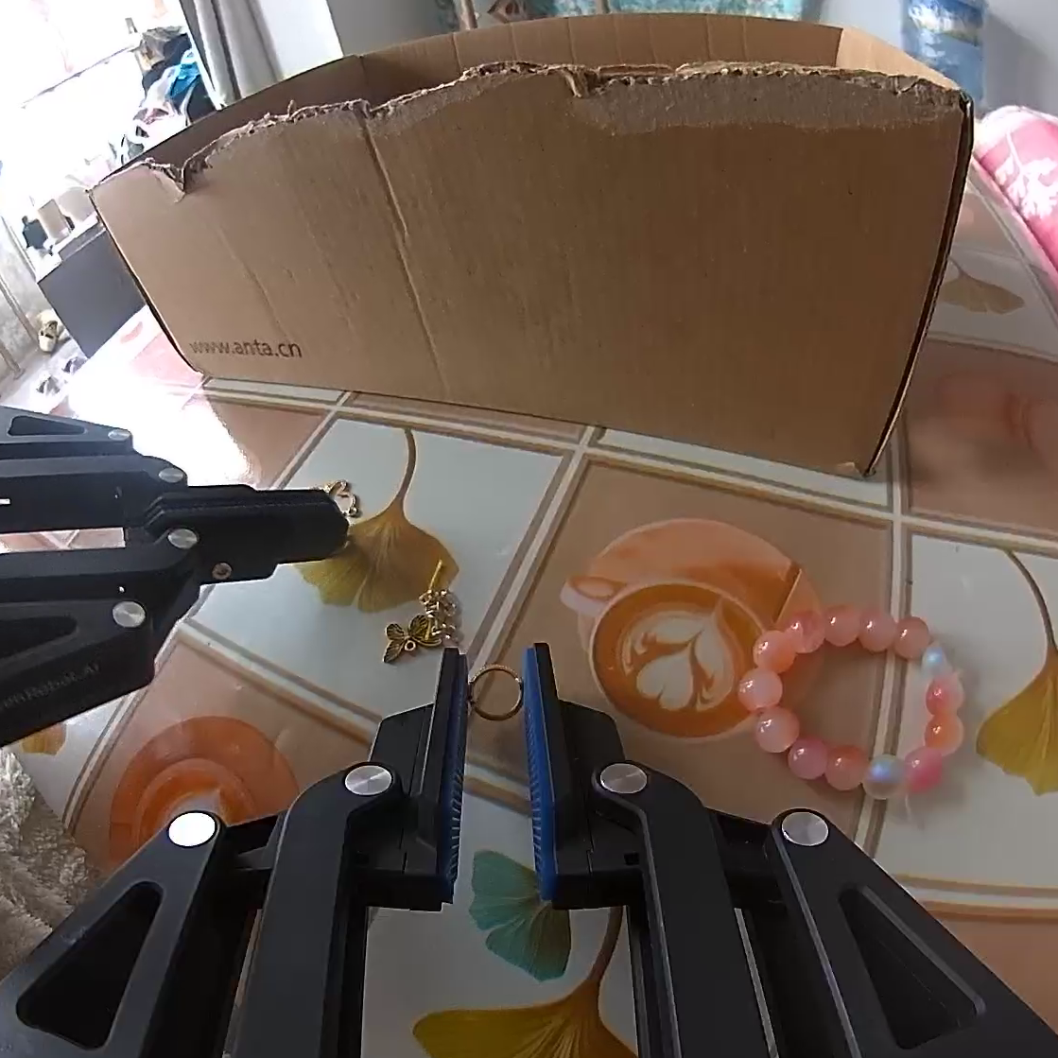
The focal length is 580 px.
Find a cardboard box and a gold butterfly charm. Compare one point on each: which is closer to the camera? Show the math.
Cardboard box: pixel (679, 227), depth ≈ 11.1 cm
Gold butterfly charm: pixel (422, 633), depth ≈ 14.5 cm
Comparison: 11.1 < 14.5
Closer to the camera: cardboard box
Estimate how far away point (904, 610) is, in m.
0.120
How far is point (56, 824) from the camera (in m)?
0.120
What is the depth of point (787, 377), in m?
0.131
